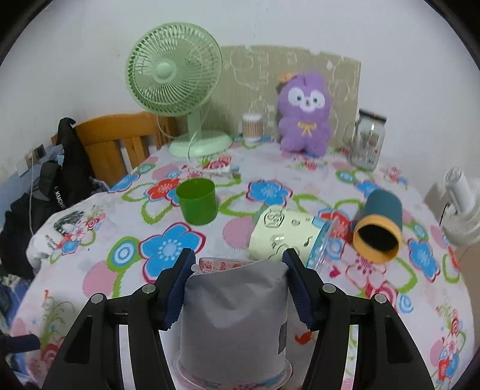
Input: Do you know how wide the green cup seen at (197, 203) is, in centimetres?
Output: I'd estimate 4.7 centimetres.
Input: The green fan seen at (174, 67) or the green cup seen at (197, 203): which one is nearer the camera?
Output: Should be the green cup.
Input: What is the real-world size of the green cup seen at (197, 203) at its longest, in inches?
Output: I'd say 2.6 inches.
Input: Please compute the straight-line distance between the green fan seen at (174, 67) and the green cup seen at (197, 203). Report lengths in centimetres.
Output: I get 27.0 centimetres.
